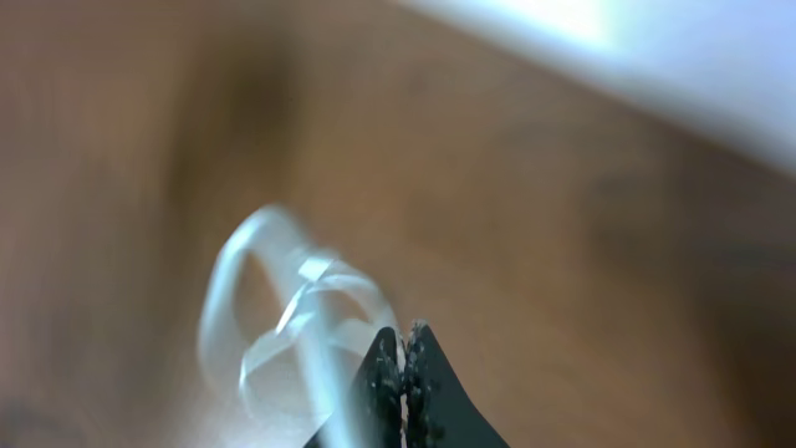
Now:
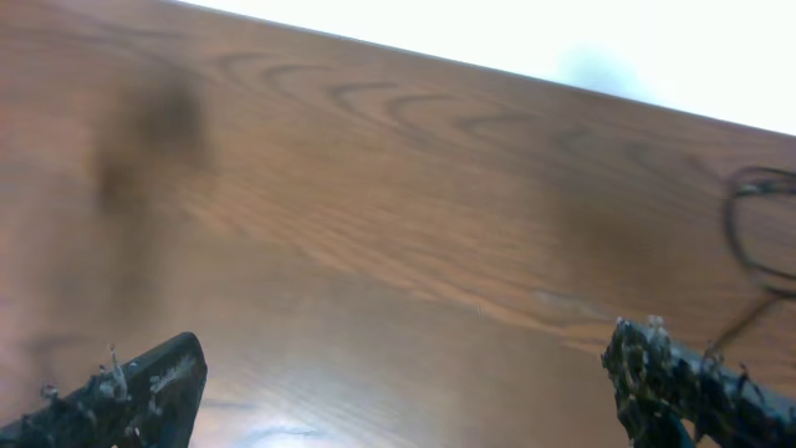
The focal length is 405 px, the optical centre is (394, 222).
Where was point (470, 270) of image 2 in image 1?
out of view
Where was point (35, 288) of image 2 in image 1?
[27, 313]
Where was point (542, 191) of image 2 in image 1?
out of view
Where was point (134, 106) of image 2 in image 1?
[216, 63]
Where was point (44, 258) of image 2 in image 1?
[48, 270]
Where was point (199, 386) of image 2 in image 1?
on the gripper
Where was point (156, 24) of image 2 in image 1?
out of view
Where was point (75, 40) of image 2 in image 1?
out of view
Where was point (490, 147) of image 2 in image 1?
out of view
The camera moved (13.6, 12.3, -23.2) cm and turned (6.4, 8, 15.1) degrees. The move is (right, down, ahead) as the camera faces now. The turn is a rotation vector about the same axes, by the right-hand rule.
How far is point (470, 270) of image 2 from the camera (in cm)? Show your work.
In image 1: out of view, so can't triangulate
Depth ≈ 49.8 cm
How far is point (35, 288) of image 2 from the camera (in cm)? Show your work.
In image 1: (27, 313)
Lens distortion: small
With the camera's turn undone = (27, 313) rotated by (-6.4, -8, -15.1) degrees = (-61, 502)
Shift in y = 502 - 288 = 214 px
Pixels from centre = 502 - 222 = 280 px
Depth = (focal length × move down - pixels from centre × move ahead) / shift = (405 × 12.3 - 280 × (-23.2)) / 214 = (4981.5 - (-6496)) / 214 = 11477.5 / 214 = 53.6 cm
